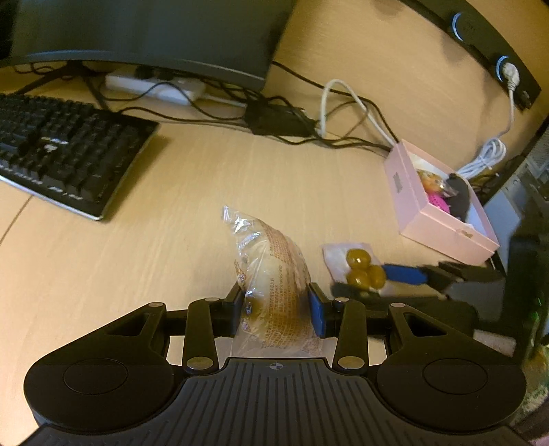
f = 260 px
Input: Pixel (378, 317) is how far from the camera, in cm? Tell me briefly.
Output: Roughly 8.6 centimeters from the viewpoint.
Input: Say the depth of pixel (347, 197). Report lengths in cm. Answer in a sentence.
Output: It's about 34.8 centimeters away.
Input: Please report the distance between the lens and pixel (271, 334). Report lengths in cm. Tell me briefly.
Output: Estimated at 11.9 centimeters.
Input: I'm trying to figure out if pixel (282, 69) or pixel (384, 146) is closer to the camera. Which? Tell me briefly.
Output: Pixel (282, 69).
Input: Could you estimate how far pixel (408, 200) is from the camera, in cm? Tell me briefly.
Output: Depth: 34.1 centimeters.
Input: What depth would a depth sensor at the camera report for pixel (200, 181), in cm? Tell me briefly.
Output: Depth: 27.4 centimeters.
